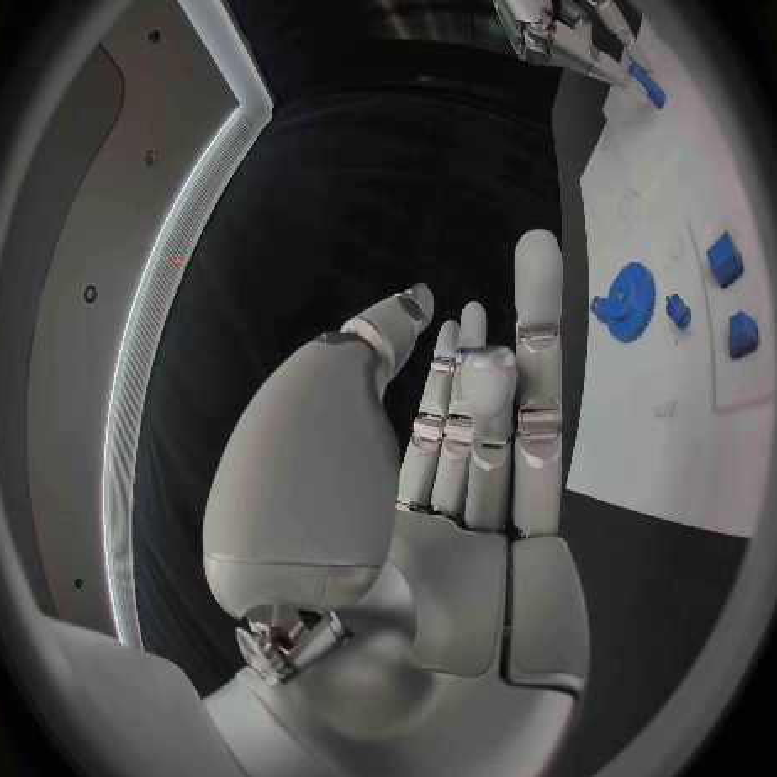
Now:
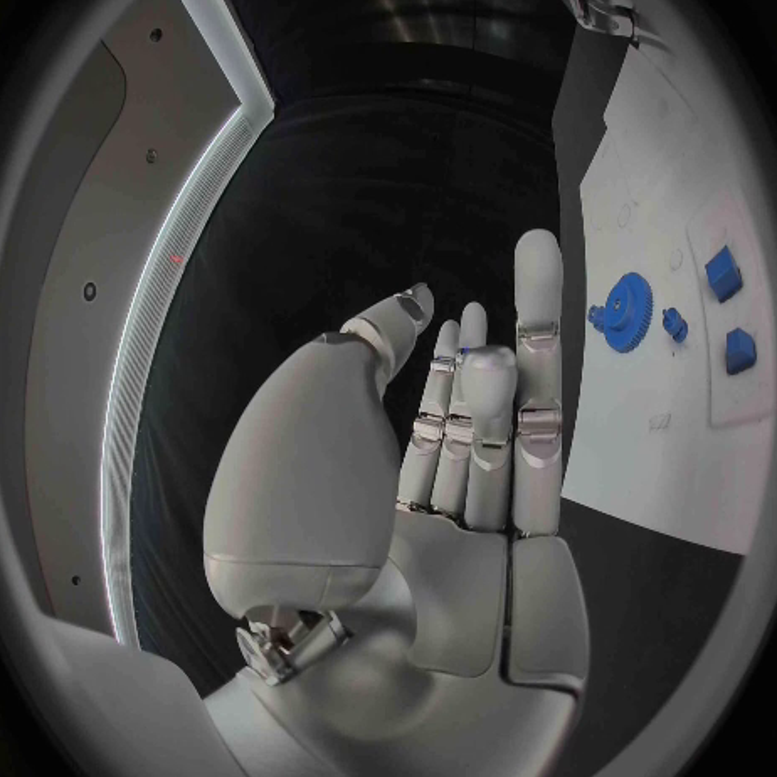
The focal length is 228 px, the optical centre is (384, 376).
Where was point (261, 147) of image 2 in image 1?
[260, 146]
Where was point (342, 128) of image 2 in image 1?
[340, 125]
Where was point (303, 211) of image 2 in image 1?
[302, 208]
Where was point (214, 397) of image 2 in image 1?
[215, 397]
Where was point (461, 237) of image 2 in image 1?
[461, 232]
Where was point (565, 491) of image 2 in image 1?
[570, 483]
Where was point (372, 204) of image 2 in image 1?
[371, 200]
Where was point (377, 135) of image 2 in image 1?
[376, 131]
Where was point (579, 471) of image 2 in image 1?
[585, 464]
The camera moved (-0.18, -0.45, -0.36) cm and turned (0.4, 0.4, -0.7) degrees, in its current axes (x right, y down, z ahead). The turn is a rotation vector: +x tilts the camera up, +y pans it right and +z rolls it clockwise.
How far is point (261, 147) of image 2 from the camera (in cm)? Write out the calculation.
Same point in image 1: (260, 146)
Lens distortion: too large to triangulate
Depth by eye ≈ 104.0 cm
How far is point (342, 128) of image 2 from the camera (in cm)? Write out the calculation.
Same point in image 1: (340, 125)
Lens distortion: too large to triangulate
Depth by eye ≈ 82.9 cm
